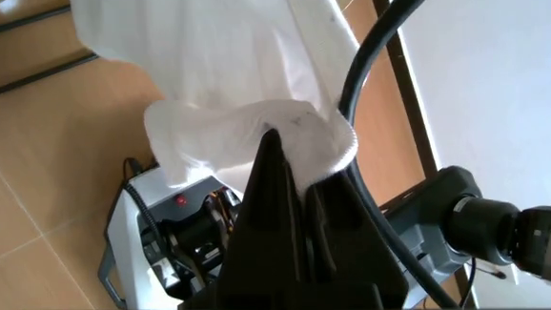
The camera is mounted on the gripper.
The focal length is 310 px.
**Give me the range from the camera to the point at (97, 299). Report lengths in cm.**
about 109.6 centimetres

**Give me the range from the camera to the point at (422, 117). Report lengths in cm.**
about 159.9 centimetres

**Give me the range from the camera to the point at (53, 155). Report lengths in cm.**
about 102.7 centimetres

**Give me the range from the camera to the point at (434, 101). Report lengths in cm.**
about 152.5 centimetres

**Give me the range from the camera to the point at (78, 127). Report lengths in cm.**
about 105.7 centimetres

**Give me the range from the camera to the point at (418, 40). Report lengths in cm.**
about 146.8 centimetres

